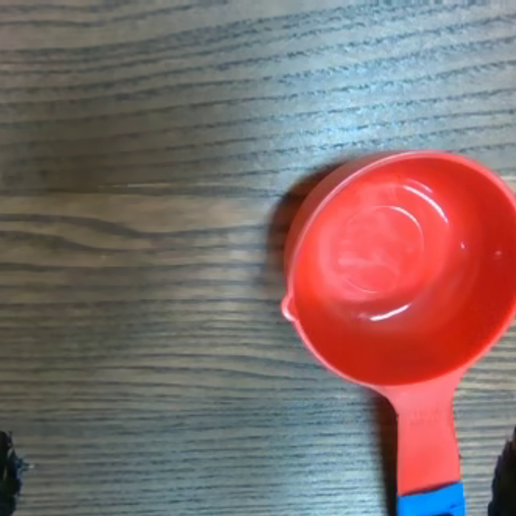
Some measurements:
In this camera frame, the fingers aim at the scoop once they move up.
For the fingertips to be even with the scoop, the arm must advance 2.8 in.
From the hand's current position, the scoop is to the right.
